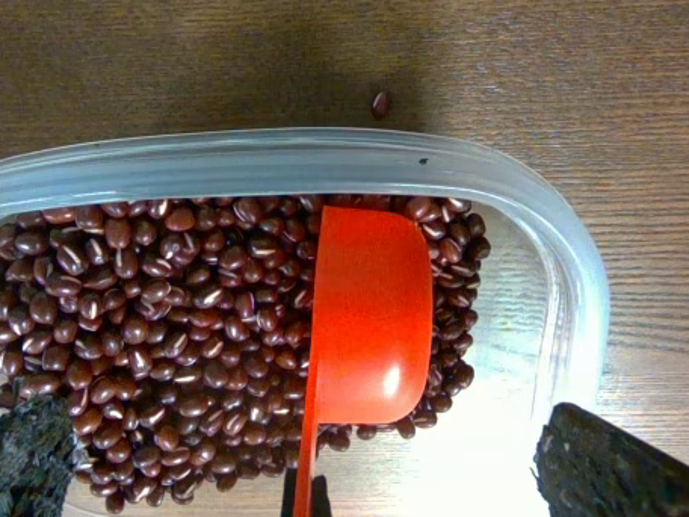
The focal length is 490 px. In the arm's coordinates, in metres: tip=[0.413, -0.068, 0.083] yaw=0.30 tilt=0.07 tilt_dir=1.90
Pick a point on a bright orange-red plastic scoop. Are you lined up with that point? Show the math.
Bright orange-red plastic scoop: at (372, 277)
Where the gripper would land: (313, 370)
Gap right in the picture ≈ 0.014 m
Gap up in the picture ≈ 0.020 m
Picture right, in the arm's axes = (cos(yaw), sin(yaw)) = (cos(0.30), sin(0.30)) = (0.955, 0.296)
Picture up, in the arm's axes = (-sin(yaw), cos(yaw)) = (-0.296, 0.955)
Move = gap right * picture right + gap up * picture up = 0.014 * (0.955, 0.296) + 0.020 * (-0.296, 0.955) = (0.007, 0.023) m
New position = tip + move = (0.413, -0.068) + (0.007, 0.023) = (0.420, -0.045) m
Distance to move = sqrt(0.007^2 + 0.023^2) = 0.024 m
Lined up (within 0.02 m)? 0.024 >= 0.02, so no
